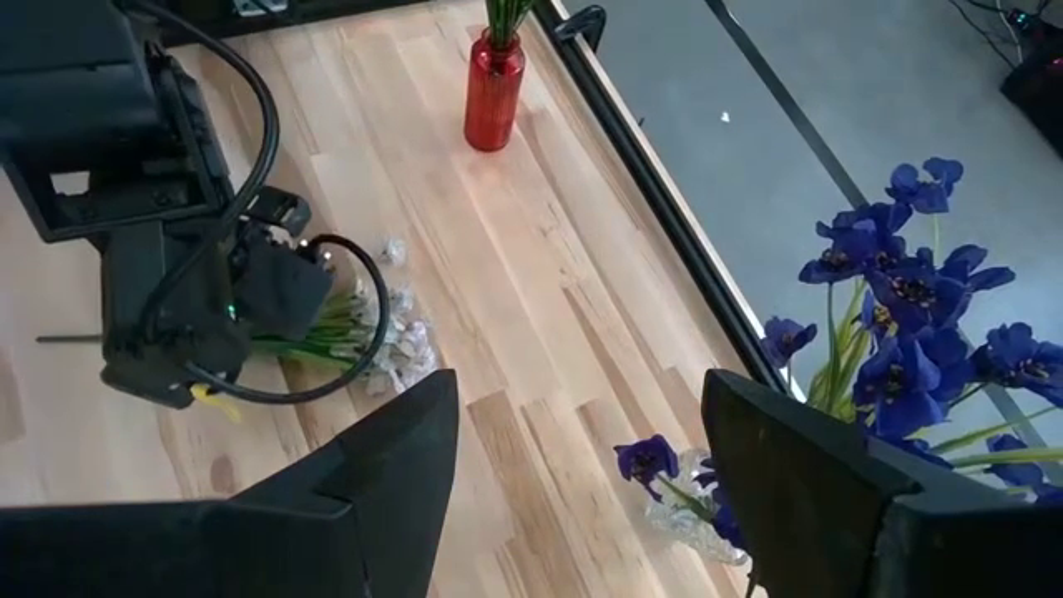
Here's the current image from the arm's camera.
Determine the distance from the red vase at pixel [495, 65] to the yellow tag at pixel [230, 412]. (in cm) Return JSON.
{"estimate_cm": 37.9}

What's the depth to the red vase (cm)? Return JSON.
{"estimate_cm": 49.0}

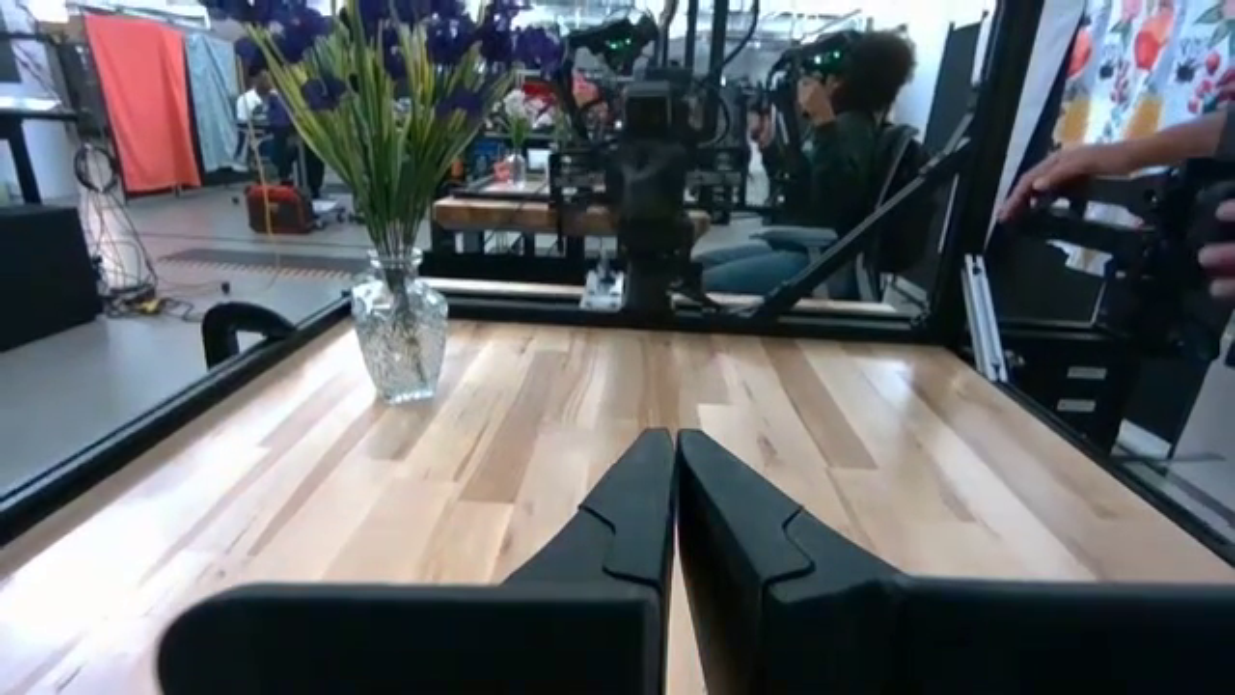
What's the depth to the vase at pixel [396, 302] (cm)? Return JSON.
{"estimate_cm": 51.6}

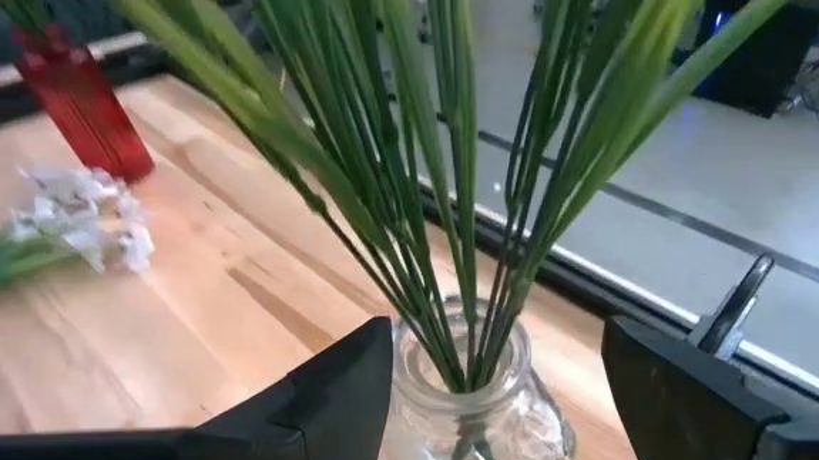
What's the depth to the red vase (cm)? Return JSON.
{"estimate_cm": 36.0}

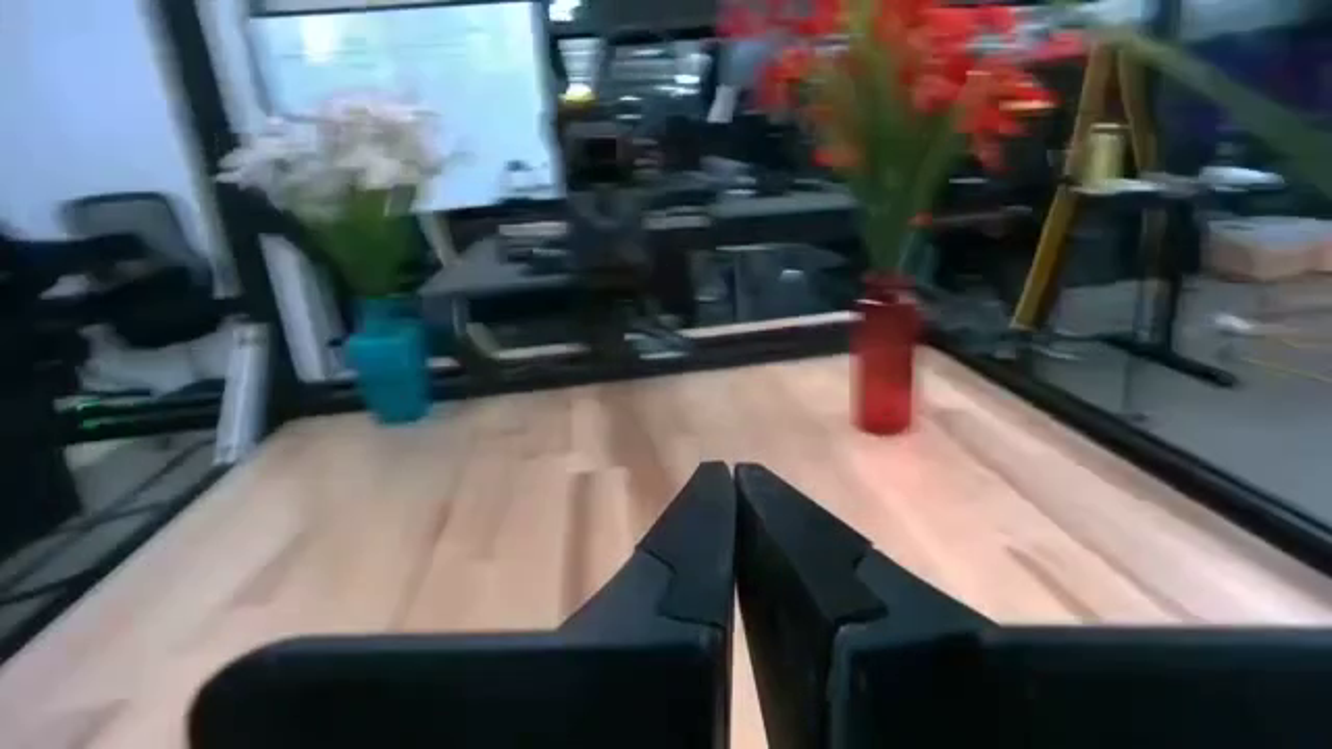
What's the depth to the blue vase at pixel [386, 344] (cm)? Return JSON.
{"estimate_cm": 66.4}

